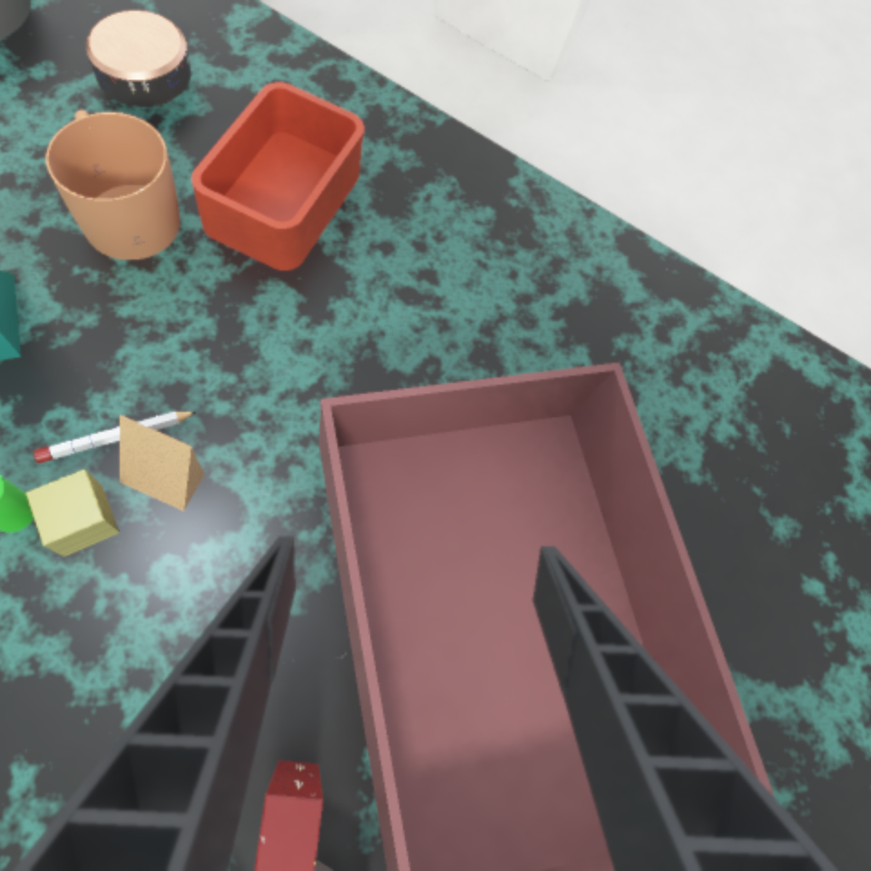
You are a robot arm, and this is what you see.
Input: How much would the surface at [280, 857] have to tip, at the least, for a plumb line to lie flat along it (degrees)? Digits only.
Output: 90
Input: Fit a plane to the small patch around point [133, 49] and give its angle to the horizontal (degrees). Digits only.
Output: 0
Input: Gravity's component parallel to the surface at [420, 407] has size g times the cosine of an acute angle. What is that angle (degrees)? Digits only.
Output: 0
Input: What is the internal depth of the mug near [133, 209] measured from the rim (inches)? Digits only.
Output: 2.7
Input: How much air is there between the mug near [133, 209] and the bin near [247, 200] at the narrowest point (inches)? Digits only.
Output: 0.6
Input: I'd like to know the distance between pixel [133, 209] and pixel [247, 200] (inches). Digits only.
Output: 4.3
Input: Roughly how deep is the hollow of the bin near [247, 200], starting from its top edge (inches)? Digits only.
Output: 1.8
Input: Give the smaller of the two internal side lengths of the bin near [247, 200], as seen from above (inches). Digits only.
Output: 3.2
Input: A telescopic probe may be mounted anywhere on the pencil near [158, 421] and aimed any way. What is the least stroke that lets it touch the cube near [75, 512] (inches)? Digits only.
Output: 1.1
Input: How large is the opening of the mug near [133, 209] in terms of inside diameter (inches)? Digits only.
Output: 3.2
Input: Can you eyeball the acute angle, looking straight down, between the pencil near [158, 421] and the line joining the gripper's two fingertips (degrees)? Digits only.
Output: 23
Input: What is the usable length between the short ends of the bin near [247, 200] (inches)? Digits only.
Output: 4.9
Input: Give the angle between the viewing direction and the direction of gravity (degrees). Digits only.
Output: 24
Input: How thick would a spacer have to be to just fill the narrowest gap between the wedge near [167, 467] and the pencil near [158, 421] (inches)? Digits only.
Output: 0.3
